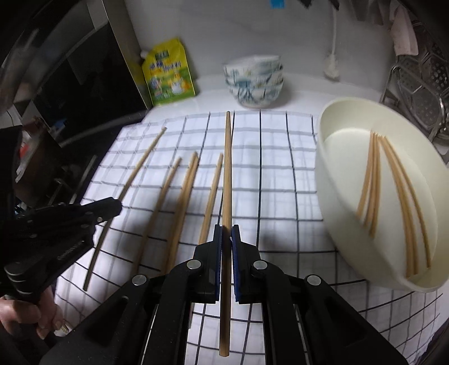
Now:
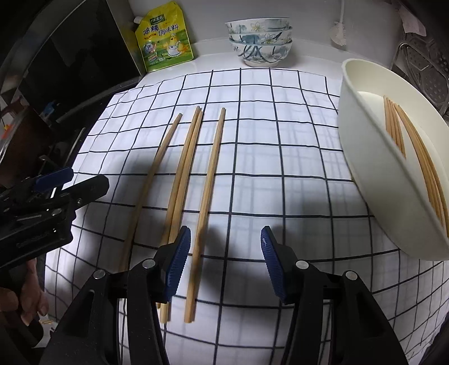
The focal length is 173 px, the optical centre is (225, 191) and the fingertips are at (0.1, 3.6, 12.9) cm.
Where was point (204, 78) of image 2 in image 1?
[202, 121]
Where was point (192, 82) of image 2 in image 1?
[191, 124]
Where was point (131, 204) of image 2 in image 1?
[139, 234]
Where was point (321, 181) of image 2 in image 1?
[292, 222]
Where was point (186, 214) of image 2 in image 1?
[181, 246]
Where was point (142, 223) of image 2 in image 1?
[147, 250]
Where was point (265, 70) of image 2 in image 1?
[256, 114]
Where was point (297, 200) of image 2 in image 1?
[269, 238]
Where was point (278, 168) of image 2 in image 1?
[256, 211]
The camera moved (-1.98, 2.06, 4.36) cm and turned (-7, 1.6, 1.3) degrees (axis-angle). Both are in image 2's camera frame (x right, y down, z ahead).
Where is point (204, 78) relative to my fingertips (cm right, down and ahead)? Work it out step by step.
In image 1: (202, 121)
Lens distortion: too large to triangulate
Depth by eye: about 23.6 cm
Right of the camera: about -3.3 cm
Down from the camera: about -18.4 cm
From the fingertips = (right, down, depth) - fingertips = (-3.3, -18.4, 23.6) - (0.1, 3.6, 12.9) = (-3.4, -22.0, 10.7) cm
Between the fingers? no
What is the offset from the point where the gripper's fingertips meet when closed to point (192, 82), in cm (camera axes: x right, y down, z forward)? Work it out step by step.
In image 1: (191, 124)
Lens distortion: too large to triangulate
Depth by eye: about 23.8 cm
Right of the camera: about -5.4 cm
Down from the camera: about -17.8 cm
From the fingertips = (right, down, depth) - fingertips = (-5.4, -17.8, 23.8) - (0.1, 3.6, 12.9) = (-5.5, -21.4, 10.9) cm
Between the fingers? no
